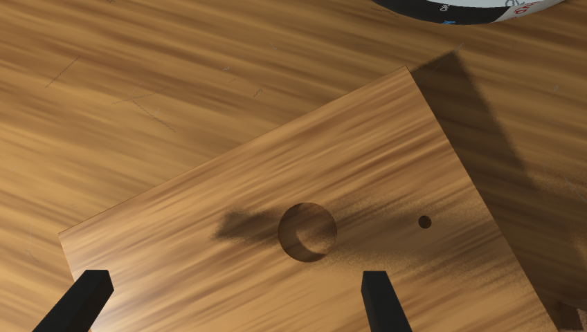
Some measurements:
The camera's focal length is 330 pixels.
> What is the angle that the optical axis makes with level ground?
81 degrees.
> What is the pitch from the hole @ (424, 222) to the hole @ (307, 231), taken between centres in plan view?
5 cm.
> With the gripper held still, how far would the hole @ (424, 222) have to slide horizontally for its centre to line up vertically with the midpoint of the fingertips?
7 cm.
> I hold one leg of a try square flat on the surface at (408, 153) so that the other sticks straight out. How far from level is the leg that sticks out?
90 degrees.
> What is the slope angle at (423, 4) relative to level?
88 degrees.
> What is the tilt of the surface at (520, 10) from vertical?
5 degrees.
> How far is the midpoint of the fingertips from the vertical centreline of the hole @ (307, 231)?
3 cm.
